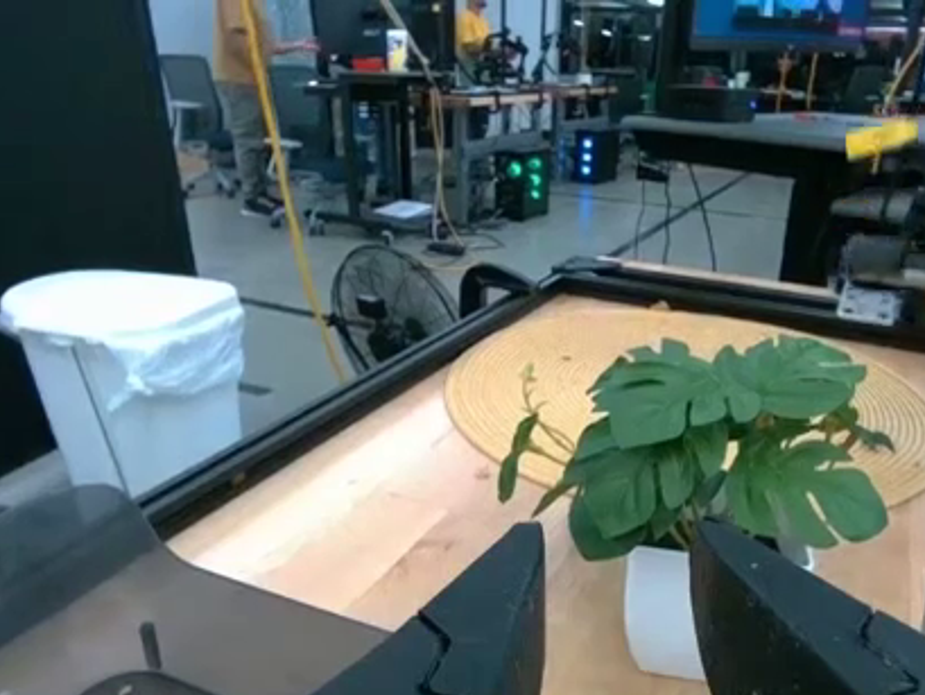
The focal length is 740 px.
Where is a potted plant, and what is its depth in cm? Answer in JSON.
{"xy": [722, 438], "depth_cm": 23.1}
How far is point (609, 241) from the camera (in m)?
4.540
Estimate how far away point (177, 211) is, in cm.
222.8
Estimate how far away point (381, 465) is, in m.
0.447
